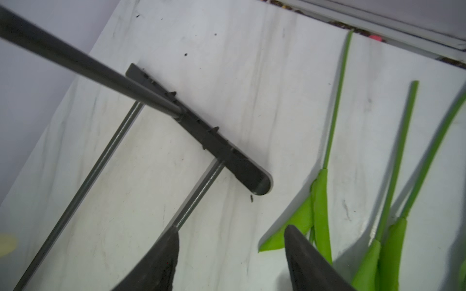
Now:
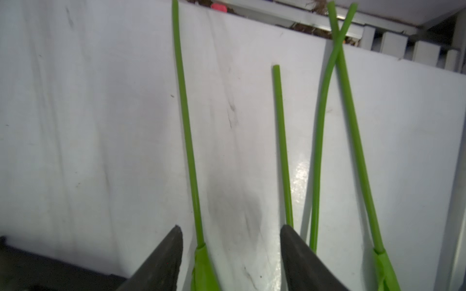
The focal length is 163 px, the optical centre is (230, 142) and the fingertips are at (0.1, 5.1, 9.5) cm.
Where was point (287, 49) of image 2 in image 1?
[430, 73]
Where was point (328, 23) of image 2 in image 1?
out of view
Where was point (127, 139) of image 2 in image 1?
[293, 100]
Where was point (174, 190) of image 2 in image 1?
[312, 136]
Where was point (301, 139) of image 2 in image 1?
[420, 135]
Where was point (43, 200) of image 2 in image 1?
[240, 117]
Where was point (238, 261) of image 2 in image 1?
[341, 194]
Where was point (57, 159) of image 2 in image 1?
[253, 100]
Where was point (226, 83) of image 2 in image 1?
[370, 85]
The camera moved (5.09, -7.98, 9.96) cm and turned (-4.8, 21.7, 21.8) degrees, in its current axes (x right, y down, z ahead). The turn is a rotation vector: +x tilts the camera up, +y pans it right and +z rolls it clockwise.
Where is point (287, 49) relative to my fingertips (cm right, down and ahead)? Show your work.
Same point in image 1: (430, 73)
Lens distortion: small
Without the rotation = (430, 73) rotated by (4.8, -21.7, -21.8) degrees = (297, 32)
Parallax in y = 32 − 49 = -17 px
Pixels from centre = 32 − 142 = -110 px
Depth = (focal length × move down − pixels from centre × move ahead) ÷ parallax = (163 × (-7.98) − (-110) × 9.96) ÷ (-17) = (-1300.74 − (-1095.6)) ÷ (-17) = -205.14 ÷ (-17) = 12.1 cm
Right of the camera ≈ 4.2 cm
Down from the camera ≈ -6.4 cm
From the fingertips = (right, down, depth) − fingertips = (4.2, -6.4, 12.1) − (0.1, 5.1, 9.5) = (4.1, -11.5, 2.6) cm
Is that point where the fingertips would close? no
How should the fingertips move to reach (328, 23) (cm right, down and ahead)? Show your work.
Same point in image 1: out of view, so can't triangulate
Depth ≈ 13.3 cm
Right of the camera ≈ 8.1 cm
Down from the camera ≈ -9.0 cm
From the fingertips = (right, down, depth) − fingertips = (8.1, -9.0, 13.3) − (0.1, 5.1, 9.5) = (8.0, -14.1, 3.8) cm
Is that point where the fingertips would close? no
